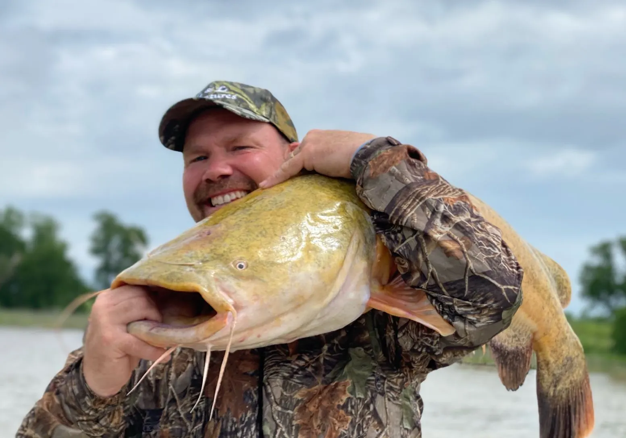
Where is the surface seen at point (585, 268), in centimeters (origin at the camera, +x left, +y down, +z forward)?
(-2010, 369, 4694)

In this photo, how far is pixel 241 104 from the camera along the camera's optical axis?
279cm

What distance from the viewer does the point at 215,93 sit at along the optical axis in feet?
9.19

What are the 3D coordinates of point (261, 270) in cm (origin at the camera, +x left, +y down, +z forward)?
(15, 14, 178)

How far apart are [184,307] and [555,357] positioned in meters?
1.83

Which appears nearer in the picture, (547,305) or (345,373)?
(345,373)

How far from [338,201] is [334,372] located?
649 mm

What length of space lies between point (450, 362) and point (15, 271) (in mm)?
49779

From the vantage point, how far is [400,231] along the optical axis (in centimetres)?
194

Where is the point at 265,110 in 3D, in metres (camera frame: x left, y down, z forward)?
(0.22, -0.49, 2.89)

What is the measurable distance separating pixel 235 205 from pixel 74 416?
3.13 feet

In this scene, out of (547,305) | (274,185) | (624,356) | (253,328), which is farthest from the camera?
(624,356)

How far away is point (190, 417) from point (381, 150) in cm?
123

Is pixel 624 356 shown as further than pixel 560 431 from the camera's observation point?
Yes

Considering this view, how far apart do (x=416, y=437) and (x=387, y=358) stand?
318mm

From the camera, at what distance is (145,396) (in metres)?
2.54

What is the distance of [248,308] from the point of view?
171 cm

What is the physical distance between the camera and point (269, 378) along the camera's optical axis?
227 centimetres

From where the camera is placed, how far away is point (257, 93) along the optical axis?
2957 mm

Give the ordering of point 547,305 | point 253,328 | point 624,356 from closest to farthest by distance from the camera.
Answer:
point 253,328 → point 547,305 → point 624,356

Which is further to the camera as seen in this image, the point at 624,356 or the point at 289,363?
the point at 624,356

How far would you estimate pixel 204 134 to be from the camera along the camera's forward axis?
2.85 metres

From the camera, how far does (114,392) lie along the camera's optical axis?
2.12 meters
